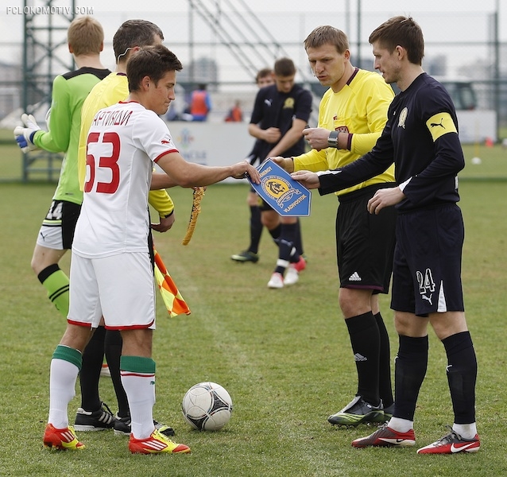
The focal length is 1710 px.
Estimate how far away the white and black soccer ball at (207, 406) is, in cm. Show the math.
Edges: (181, 406), (232, 406)
Physical span ≈ 26.7 cm
Span in pixels = 232 − 181 = 51 px
Depth = focal length × physical span ÷ span in pixels = 1710 × 26.7 ÷ 51 = 895.2 cm
